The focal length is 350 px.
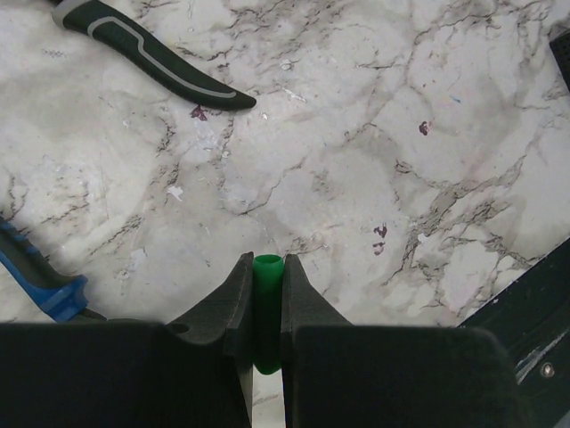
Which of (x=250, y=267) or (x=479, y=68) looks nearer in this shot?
(x=250, y=267)

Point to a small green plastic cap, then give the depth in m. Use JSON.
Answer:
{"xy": [268, 289], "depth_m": 0.114}

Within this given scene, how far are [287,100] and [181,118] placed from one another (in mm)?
64

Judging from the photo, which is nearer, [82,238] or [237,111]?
[82,238]

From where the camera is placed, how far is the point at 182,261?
0.195 meters

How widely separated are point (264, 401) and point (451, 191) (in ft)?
0.625

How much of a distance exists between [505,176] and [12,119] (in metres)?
0.319

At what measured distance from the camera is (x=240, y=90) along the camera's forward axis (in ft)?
0.669

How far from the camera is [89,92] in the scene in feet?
0.590

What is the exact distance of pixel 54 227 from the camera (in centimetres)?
17.5

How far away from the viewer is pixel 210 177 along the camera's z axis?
7.84 inches

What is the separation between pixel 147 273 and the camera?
0.621 ft

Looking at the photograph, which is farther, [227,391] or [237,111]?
[237,111]

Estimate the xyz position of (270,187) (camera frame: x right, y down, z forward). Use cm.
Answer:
(-1.1, -1.8, 21.0)

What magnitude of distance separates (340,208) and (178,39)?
136 millimetres

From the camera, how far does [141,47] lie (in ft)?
0.583

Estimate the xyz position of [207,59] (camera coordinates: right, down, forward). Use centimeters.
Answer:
(-4.6, -9.1, 19.8)

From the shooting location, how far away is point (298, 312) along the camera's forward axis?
85 millimetres
